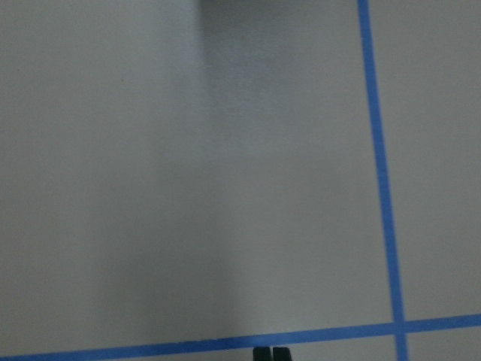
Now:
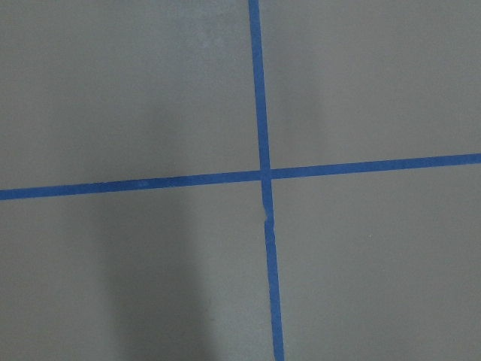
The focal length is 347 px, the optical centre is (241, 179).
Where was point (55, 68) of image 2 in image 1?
[163, 220]
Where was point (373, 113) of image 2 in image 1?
out of view
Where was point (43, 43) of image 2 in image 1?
[151, 193]
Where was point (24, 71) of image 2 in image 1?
[129, 224]
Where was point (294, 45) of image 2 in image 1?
[427, 186]
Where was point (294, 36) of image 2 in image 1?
[427, 176]
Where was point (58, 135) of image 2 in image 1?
[166, 295]
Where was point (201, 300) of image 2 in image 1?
out of view
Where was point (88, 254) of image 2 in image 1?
out of view
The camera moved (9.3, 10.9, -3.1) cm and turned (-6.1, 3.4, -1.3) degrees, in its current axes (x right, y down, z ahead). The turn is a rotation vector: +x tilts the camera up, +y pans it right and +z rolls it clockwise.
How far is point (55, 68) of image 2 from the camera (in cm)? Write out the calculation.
Same point in image 1: (163, 220)
Lens distortion: small
With the camera's turn undone = (163, 220) rotated by (6.1, -3.4, 1.3) degrees = (141, 181)
Shift in y = 181 - 68 = 113 px
Pixels from centre = 181 - 179 = 2 px
Depth = (focal length · move down - pixels from centre · move ahead) / shift = (347 · 10.9 - 2 · (-3.1)) / 113 = (3782.3 - (-6.2)) / 113 = 3788.5 / 113 = 33.5 cm
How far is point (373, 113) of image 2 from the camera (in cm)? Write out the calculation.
Same point in image 1: out of view, so can't triangulate
Depth by eye ≈ 34.9 cm
